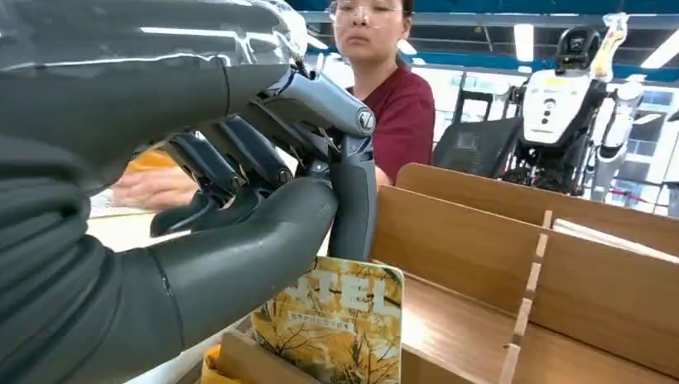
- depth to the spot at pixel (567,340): 16 centimetres
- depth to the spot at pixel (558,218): 18 centimetres
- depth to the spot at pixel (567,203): 18 centimetres
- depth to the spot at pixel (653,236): 16 centimetres
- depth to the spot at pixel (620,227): 17 centimetres
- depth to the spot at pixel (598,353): 15 centimetres
